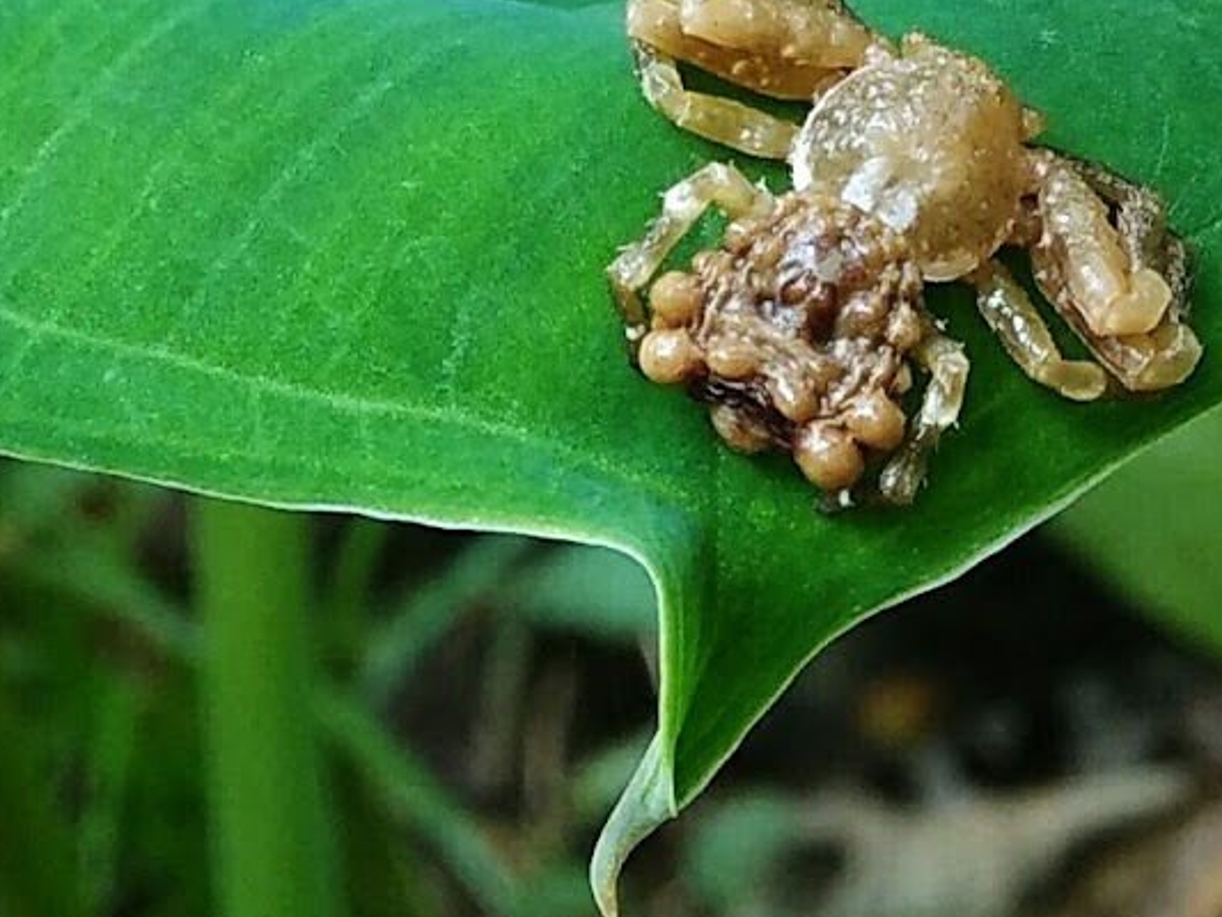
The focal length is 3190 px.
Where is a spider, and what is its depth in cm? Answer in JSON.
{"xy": [874, 234], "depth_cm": 9.7}
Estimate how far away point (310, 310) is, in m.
0.092
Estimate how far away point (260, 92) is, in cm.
9.7
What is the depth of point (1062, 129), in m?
0.095
